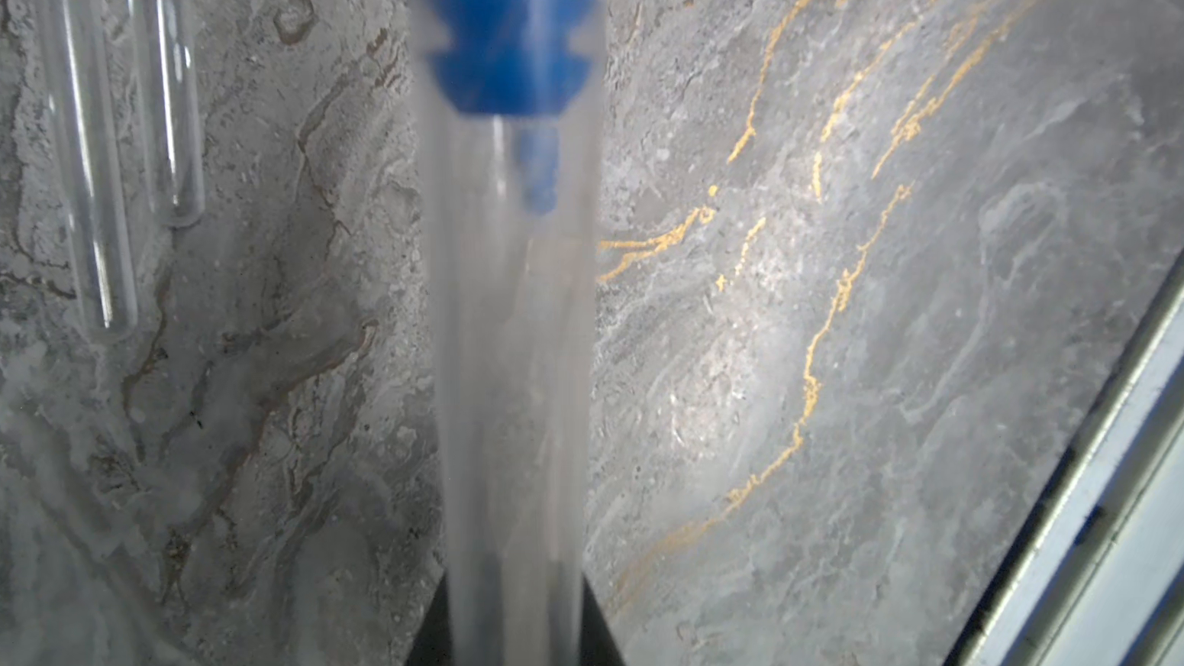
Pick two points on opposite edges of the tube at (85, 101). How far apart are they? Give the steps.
Actual span ≈ 2.0 cm
Edges: (47, 106), (110, 98)
Span in the image = √((110 − 47)² + (106 − 98)²) = 64 px
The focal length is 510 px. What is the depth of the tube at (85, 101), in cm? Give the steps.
Depth = focal length × actual span ÷ span in the image = 510 × 2.0 ÷ 64 = 15.9 cm
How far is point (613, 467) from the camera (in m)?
0.157
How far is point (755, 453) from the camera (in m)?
0.154
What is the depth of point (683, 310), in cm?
14.9
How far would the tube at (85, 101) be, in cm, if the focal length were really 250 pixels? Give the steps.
Depth = focal length × actual span ÷ span in the image = 250 × 2.0 ÷ 64 = 7.8 cm
